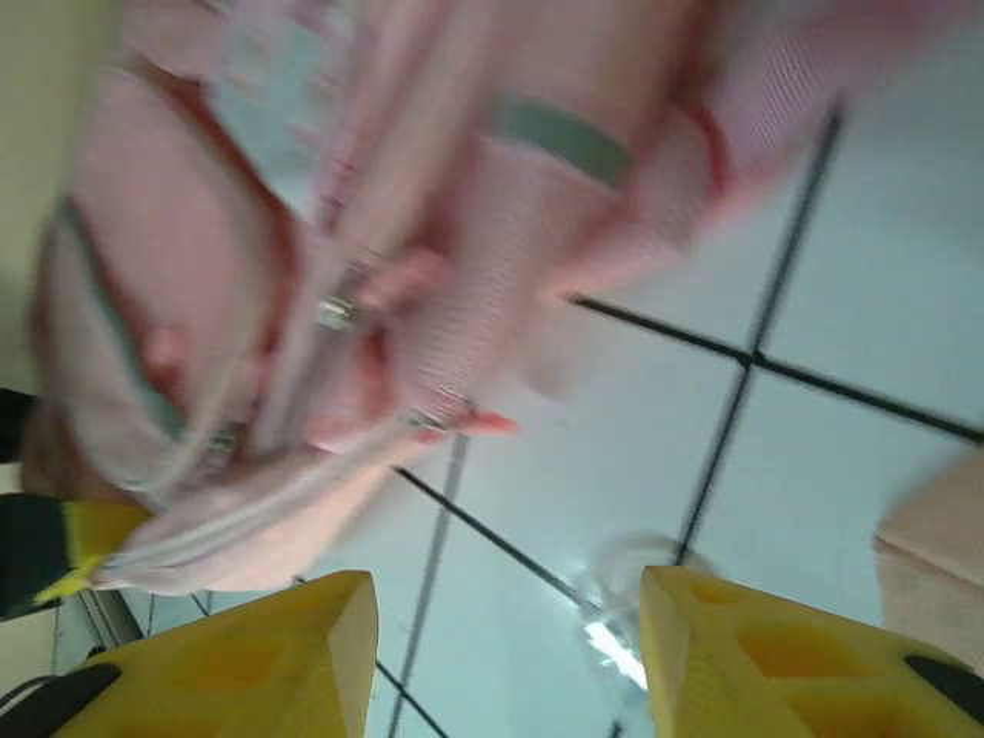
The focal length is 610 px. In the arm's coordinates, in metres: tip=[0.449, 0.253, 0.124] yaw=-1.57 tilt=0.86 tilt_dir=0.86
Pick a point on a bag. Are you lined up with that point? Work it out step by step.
Bag: at (323, 214)
Going straight down, the gripper lands at: (752, 506)
Gap right in the image ≈ -0.108 m
Gap up in the image ≈ 0.094 m
Image right, in the arm's axes = (cos(yaw), sin(yaw)) = (cos(-1.57), sin(-1.57)) = (0.001, -1.000)
Image up, in the arm's axes = (-sin(yaw), cos(yaw)) = (1.000, 0.001)
Move = gap right * image right + gap up * image up = -0.108 * (0.001, -1.000) + 0.094 * (1.000, 0.001) = (0.094, 0.108) m
Goal = tip + move = (0.449, 0.253) + (0.094, 0.108) = (0.543, 0.361) m
Length of the move = sqrt(0.094^2 + 0.108^2) = 0.143 m
Lined up (within 0.02 m)? 0.143 >= 0.02, so no
